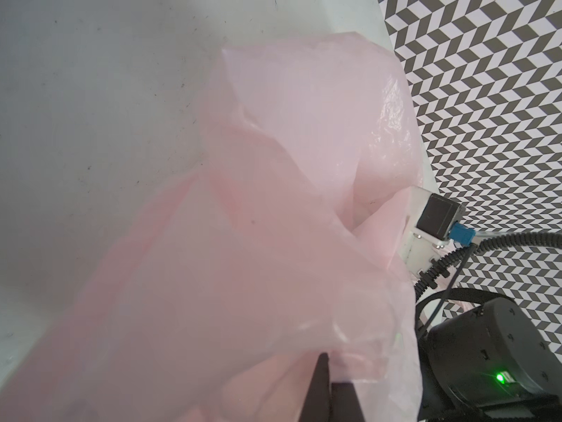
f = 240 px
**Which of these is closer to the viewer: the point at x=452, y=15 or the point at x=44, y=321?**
the point at x=44, y=321

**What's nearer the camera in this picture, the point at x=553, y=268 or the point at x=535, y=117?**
the point at x=535, y=117

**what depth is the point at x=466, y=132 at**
~49.3 cm

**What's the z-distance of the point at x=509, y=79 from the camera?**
~38.2 cm

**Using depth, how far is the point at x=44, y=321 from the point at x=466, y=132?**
~69.1 cm

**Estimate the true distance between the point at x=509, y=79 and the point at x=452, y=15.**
~15.6 cm

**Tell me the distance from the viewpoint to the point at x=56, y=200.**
~14.7 cm

